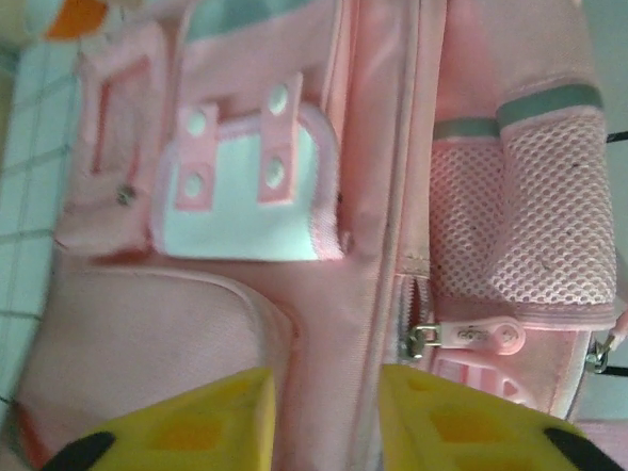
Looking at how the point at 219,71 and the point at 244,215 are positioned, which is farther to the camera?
the point at 219,71

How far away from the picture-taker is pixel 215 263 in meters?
0.21

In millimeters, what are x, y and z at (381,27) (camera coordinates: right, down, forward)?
(29, -91, 182)

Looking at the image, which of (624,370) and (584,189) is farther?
(624,370)

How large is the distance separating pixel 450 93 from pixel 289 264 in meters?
0.11

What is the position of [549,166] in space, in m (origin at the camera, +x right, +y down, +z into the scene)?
(0.086, -0.025, 0.153)

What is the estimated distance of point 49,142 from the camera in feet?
1.77

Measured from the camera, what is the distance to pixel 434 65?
0.571 feet

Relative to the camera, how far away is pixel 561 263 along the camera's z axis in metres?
0.15

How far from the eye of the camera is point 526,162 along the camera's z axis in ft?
0.52

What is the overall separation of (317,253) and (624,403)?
0.14m

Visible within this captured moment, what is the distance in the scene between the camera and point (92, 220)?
0.27 meters

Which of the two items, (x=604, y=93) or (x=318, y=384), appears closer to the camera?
(x=318, y=384)

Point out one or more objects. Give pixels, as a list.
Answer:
- mesh pocket [550,218]

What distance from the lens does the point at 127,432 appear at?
6.5 centimetres

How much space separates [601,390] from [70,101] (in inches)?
23.42

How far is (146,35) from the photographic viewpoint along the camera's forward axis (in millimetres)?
276

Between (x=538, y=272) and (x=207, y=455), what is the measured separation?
0.13 m
